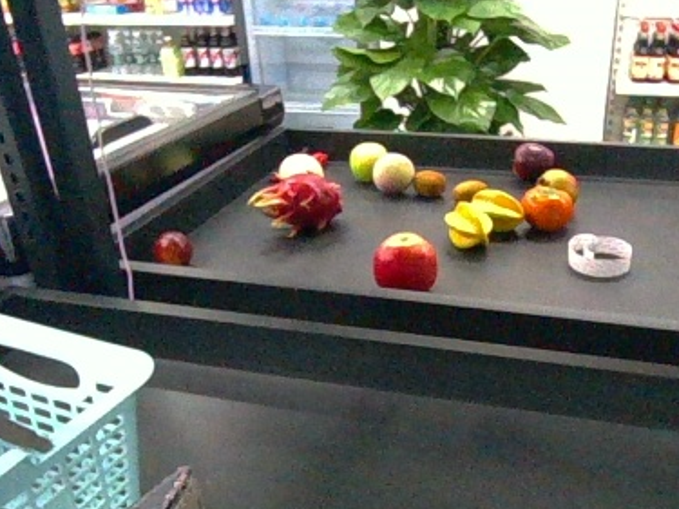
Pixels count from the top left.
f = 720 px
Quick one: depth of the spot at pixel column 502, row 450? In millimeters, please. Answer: 716 mm
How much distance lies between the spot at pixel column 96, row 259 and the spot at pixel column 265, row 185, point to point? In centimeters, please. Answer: 53.3 cm
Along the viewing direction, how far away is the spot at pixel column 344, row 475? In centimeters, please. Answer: 70.3 cm
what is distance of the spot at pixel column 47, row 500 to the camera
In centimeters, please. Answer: 51.8 cm
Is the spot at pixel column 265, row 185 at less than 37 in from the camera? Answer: no
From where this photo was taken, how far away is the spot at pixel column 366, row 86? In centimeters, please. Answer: 223.6 cm
